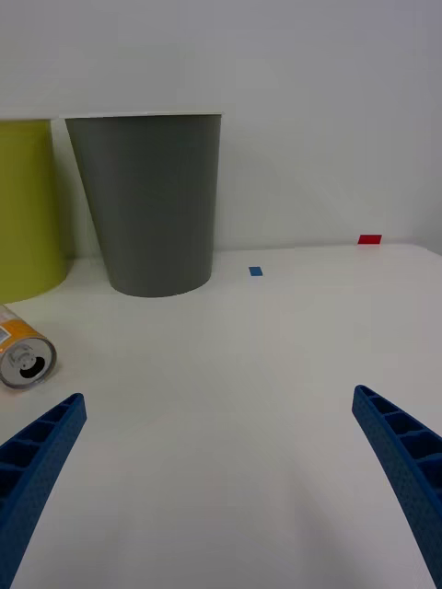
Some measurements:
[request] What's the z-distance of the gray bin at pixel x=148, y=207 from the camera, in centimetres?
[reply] 43.5 cm
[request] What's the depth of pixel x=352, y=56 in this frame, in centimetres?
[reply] 53.5 cm
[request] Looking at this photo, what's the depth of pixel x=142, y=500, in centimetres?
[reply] 23.4 cm
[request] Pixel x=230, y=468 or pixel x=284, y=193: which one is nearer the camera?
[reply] pixel x=230, y=468
